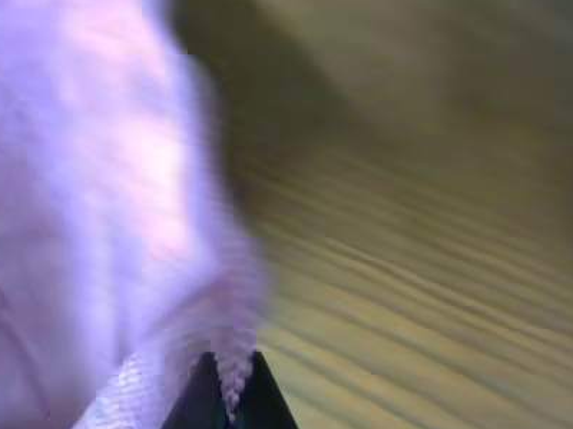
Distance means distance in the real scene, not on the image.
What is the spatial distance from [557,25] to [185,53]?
16.9 centimetres

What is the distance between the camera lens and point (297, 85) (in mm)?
209

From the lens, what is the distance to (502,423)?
218mm

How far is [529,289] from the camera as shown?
0.22 m

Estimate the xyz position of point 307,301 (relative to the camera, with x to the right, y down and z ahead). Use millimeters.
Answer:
(9, 38, 207)

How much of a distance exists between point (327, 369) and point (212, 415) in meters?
0.15

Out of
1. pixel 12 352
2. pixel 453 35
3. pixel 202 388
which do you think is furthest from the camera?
pixel 453 35

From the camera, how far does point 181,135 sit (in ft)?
0.66

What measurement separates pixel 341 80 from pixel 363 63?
0.49 inches

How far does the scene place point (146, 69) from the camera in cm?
19.9

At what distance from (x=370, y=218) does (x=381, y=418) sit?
0.291ft

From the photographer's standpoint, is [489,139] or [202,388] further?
[489,139]

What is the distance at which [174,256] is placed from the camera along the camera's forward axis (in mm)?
199

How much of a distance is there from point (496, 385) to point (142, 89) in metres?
0.20

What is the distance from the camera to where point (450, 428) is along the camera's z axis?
0.21 metres

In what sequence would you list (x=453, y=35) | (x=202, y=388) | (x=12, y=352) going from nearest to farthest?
(x=202, y=388)
(x=12, y=352)
(x=453, y=35)

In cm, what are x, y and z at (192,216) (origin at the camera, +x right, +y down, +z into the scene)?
(-4.1, 0.1, 20.0)

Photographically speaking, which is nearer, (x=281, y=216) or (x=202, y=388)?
(x=202, y=388)

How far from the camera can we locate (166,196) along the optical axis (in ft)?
0.65

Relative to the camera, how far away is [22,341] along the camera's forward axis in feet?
0.63

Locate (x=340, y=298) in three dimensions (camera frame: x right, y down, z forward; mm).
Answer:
(23, 37, 209)

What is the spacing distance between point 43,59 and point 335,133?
13.4 centimetres

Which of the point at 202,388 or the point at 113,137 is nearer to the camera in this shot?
the point at 202,388
